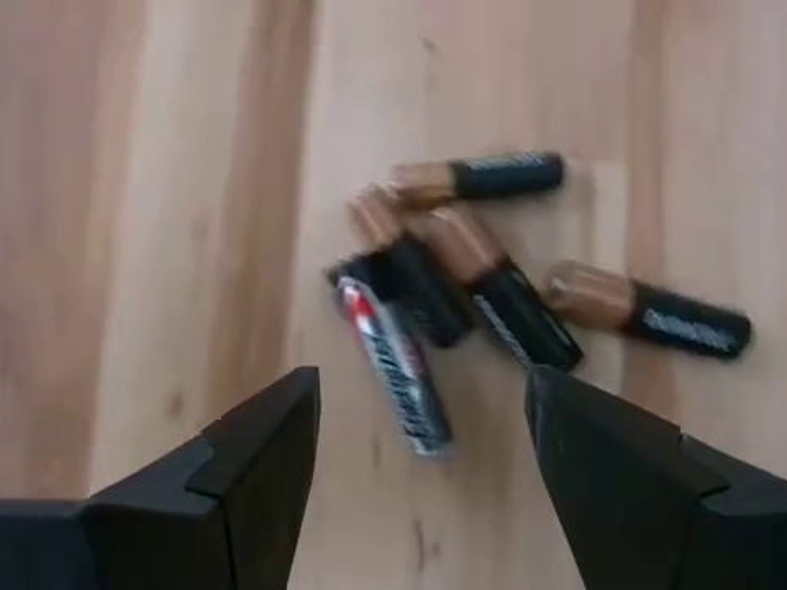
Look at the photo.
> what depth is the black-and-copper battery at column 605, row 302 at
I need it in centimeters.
13 cm
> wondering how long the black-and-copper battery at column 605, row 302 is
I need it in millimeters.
52 mm
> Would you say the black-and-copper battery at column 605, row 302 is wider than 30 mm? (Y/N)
N
